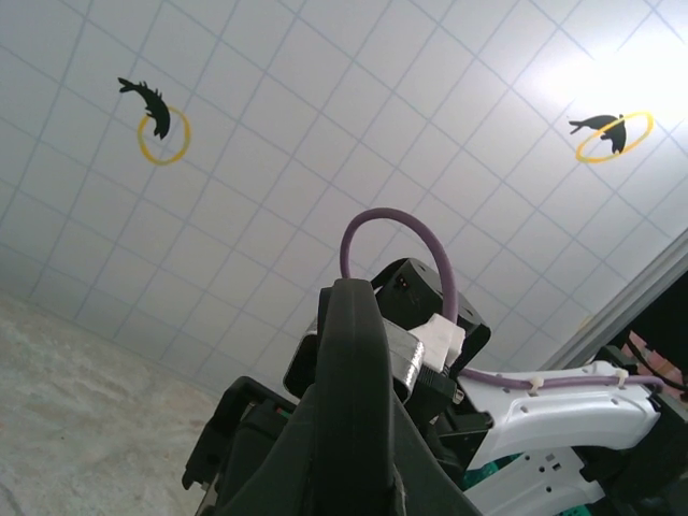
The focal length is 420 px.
**Question:** Guess how far the spot at pixel x=37, y=119 is from the lens. Measure in centimetres. Digits only.
**Answer:** 54.5

**Question:** Where along the depth axis is the spot at pixel x=511, y=34, counting from the camera (centimetres)? Digits only.
**Answer:** 54.6

**Question:** Give the depth of the spot at pixel x=273, y=131 relative to the camera. Measure in centimetres. Digits only.
**Answer:** 57.4

**Question:** please estimate depth for the spot at pixel x=70, y=369
Measure in centimetres. Digits only.
**Answer:** 54.0

**Question:** Find the distance between the spot at pixel x=63, y=467 and the camera. Measure in centimetres. Digits only.
**Answer:** 44.5

**Question:** dist the spot at pixel x=37, y=119 to the spot at pixel x=593, y=162 (centimetres)? Digits only.
**Answer:** 78.2

